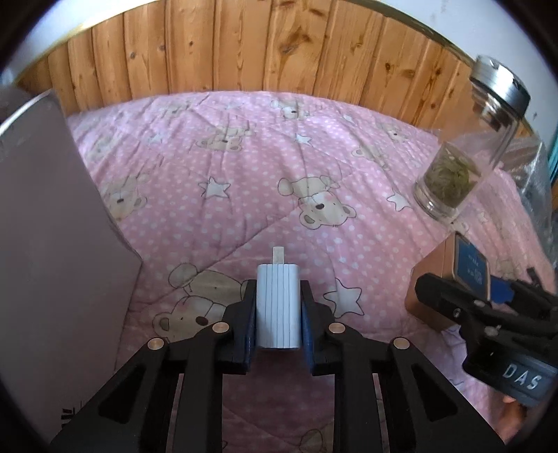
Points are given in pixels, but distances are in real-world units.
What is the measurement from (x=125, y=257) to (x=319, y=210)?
0.144m

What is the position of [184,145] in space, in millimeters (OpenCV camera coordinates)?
(-101, -94, 208)

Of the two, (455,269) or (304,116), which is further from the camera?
(304,116)

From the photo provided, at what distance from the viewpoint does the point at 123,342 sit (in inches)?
3.66

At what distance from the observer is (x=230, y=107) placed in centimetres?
27.0

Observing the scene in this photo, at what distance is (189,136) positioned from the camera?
0.219 meters

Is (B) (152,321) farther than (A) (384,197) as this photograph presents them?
No

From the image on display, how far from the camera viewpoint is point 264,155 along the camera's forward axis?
8.10 inches

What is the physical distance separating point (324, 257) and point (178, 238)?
0.339ft

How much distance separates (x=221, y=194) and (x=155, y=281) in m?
0.086

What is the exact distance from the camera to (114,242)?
92 millimetres

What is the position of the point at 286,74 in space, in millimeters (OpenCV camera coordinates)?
(18, -270, 299)

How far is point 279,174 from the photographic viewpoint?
0.190 metres

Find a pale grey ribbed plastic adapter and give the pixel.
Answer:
(278,307)

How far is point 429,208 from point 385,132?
0.169 m

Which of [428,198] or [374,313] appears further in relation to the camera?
[428,198]

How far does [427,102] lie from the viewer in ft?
0.982

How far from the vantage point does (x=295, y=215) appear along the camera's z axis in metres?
0.164
